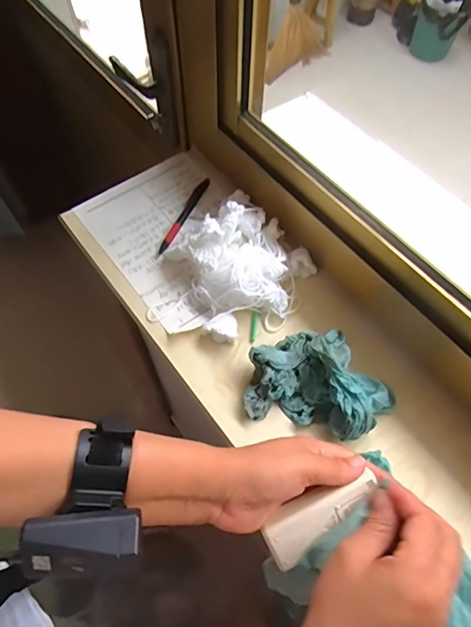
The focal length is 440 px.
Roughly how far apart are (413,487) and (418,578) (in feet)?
0.632

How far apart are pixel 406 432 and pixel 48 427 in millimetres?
361

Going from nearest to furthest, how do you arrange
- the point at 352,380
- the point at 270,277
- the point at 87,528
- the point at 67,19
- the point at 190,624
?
the point at 87,528, the point at 352,380, the point at 270,277, the point at 190,624, the point at 67,19

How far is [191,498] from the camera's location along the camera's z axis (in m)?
0.302

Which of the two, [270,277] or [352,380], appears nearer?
[352,380]

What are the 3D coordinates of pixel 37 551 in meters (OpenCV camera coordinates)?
(-0.114, 0.136, 0.252)

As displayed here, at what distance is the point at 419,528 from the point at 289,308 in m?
0.287

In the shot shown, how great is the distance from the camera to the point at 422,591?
10.05 inches

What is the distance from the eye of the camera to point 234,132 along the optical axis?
0.574 meters

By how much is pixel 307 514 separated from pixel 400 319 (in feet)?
0.983

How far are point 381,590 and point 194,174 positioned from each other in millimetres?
544

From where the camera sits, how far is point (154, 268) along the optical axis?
0.559 meters

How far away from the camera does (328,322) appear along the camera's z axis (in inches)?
21.25

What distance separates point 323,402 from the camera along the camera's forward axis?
0.463 meters

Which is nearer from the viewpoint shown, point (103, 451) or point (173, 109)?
point (103, 451)

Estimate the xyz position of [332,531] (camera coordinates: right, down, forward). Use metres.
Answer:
(0.071, 0.161, 0.323)

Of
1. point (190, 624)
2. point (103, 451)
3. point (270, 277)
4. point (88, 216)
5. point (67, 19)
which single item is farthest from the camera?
point (67, 19)

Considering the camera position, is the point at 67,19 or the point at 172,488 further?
the point at 67,19

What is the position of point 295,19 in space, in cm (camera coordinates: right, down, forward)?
(33.8, -165.1, 246.9)

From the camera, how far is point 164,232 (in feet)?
1.914

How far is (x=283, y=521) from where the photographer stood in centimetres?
32.8

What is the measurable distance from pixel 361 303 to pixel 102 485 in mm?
389

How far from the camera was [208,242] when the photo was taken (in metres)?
0.518
